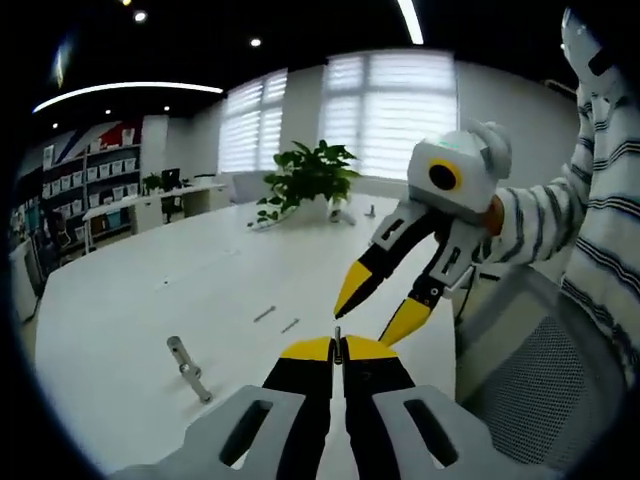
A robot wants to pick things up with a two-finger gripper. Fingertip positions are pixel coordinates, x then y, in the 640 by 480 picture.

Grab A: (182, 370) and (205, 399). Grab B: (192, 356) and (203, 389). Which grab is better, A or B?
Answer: A

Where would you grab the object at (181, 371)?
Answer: [[181, 386], [208, 378]]

